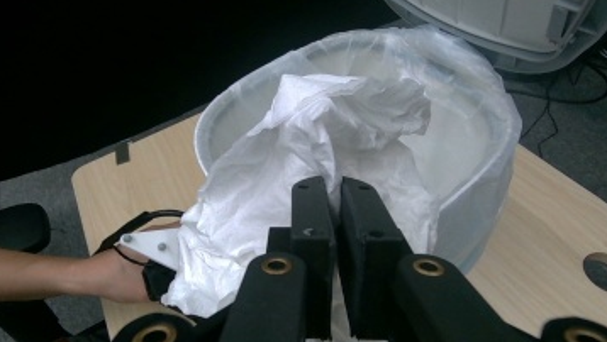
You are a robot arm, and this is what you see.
<question>Judging from the image, how far is the thin translucent plastic liner seen at (489, 117) from pixel (394, 73)? Report lengths in centimeters. Reply in plain English.</question>
<answer>Around 9.1 cm, point to point.</answer>
<question>Distance between pixel (156, 175) and pixel (517, 2) please
Report lengths in centimeters. Reply in plain English.</question>
<answer>That's roughly 50.2 cm.</answer>
<question>depth check: the thin translucent plastic liner seen at (489, 117) beyond pixel (156, 175)? (Y/N)</question>
<answer>N</answer>
<question>Next: depth of pixel (592, 200) minus depth of pixel (22, 280). Report lengths in centimeters. Reply in plain English.</question>
<answer>Roughly 11.3 cm.</answer>
